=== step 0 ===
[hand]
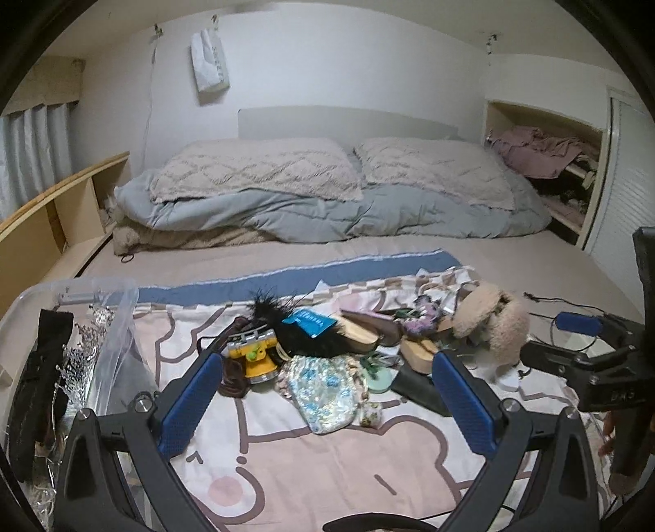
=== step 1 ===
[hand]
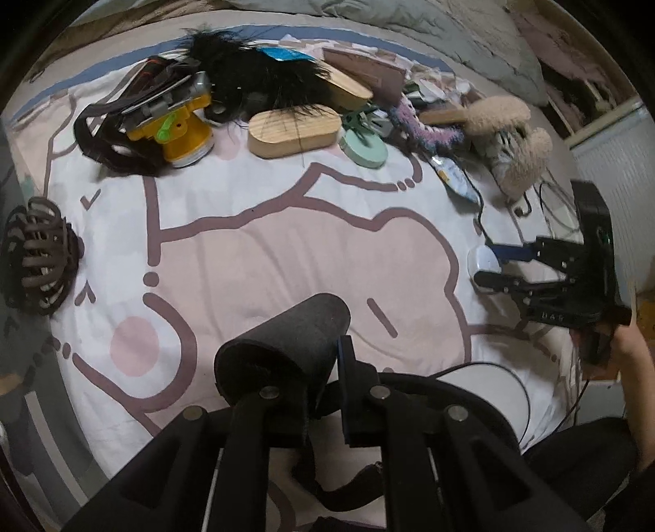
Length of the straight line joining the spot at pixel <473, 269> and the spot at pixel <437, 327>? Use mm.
79 mm.
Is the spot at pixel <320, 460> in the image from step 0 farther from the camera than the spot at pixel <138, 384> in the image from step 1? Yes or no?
Yes.
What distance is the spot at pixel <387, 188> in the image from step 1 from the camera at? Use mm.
230 mm.
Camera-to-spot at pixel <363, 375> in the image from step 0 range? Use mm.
362 mm.
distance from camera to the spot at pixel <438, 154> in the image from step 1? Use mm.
255 mm.
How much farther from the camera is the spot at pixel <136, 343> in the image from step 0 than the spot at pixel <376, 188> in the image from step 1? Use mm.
38 mm.
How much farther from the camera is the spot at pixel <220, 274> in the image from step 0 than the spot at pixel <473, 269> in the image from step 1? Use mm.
359 mm.
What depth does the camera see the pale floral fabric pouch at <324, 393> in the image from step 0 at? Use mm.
321 mm.
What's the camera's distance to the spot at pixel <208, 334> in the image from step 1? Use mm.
156 mm.
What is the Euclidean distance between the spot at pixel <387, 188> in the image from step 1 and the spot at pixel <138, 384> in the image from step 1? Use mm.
274 mm.
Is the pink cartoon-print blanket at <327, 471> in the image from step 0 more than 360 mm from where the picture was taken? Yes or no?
No.
